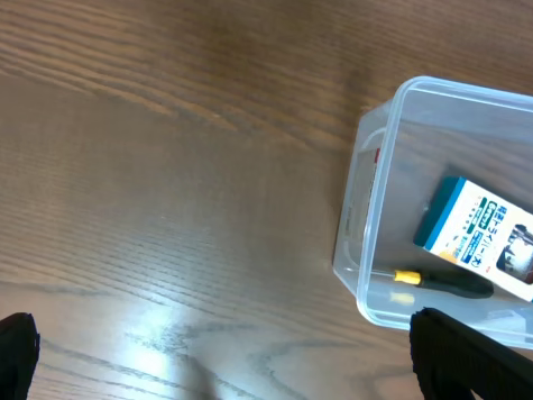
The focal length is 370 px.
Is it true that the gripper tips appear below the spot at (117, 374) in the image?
No.
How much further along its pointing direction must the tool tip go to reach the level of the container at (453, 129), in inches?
11.3 in.
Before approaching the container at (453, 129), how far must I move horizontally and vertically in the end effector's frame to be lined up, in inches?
8.6 in to the right / 1.1 in down.
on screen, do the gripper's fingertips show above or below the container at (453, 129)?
Below.
